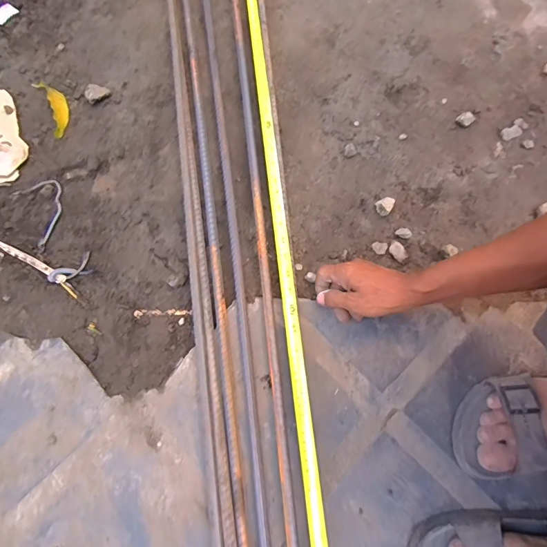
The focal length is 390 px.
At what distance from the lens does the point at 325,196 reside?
24.28 inches

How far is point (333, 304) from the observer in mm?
488

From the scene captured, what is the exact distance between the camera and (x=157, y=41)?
27.49 inches

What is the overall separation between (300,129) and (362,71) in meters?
0.17

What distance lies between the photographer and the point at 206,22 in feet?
2.30

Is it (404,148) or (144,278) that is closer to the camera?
(144,278)

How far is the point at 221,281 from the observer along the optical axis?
53.6cm

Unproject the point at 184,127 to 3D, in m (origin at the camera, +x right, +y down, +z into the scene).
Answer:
(-0.140, -0.229, 0.606)

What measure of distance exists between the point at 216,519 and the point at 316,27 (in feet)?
2.63

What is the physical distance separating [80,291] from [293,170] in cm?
36.7

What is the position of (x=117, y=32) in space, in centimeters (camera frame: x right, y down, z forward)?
(-28.2, -43.7, 70.0)

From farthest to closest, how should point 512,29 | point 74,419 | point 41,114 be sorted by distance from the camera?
1. point 512,29
2. point 41,114
3. point 74,419

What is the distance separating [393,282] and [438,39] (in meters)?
0.54

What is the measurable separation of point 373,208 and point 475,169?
0.19 meters

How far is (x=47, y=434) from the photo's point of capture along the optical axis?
477 millimetres

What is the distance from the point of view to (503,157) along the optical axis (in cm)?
64.5

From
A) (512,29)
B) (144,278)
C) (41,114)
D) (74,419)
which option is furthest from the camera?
(512,29)

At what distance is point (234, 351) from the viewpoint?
51.1 cm

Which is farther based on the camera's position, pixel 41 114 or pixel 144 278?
pixel 41 114

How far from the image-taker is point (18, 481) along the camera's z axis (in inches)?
18.24

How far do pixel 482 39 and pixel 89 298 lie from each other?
811 millimetres

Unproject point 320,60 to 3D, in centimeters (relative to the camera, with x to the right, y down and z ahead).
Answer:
(8.5, -38.2, 69.4)

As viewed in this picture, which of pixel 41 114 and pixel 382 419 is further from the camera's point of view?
pixel 41 114
